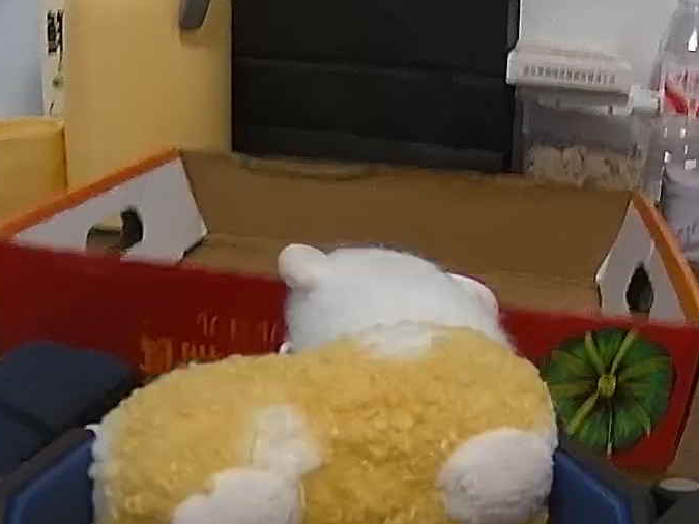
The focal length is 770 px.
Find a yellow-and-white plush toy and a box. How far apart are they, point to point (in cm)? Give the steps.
Yellow-and-white plush toy: at (373, 463), depth ≈ 11.5 cm
Box: at (580, 266), depth ≈ 49.6 cm
Gap in the image plane ≈ 16.8 cm
Depth gap = 49.6 − 11.5 = 38.1 cm
Total distance = √(gap in the image plane² + depth gap²) = √(16.8² + 38.1²) = 41.6 cm
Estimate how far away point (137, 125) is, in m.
0.57
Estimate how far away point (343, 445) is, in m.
0.12
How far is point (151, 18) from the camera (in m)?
0.54
